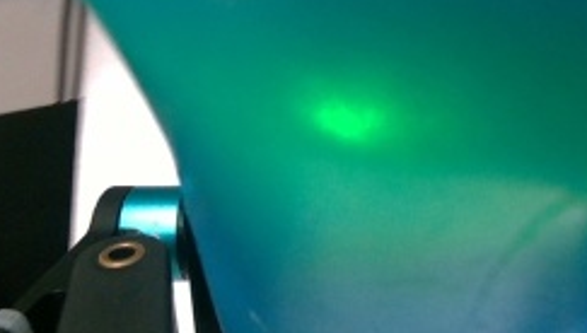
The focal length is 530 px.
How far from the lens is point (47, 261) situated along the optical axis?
0.35m

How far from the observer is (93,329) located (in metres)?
0.06

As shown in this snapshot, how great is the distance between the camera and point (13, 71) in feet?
3.73

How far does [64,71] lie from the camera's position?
1143 millimetres

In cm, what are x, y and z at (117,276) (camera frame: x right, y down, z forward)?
(-2.3, 1.4, 7.0)

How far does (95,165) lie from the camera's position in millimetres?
265

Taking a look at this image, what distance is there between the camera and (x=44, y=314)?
75 millimetres

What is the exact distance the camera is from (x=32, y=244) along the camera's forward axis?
1.169 ft

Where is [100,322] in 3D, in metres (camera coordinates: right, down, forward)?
(-0.022, 0.018, 0.063)

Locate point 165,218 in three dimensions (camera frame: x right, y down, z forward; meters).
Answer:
(-0.021, 0.008, 0.089)

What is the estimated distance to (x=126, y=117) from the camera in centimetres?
28.4

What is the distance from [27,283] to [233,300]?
0.32 meters

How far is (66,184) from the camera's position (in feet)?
1.25
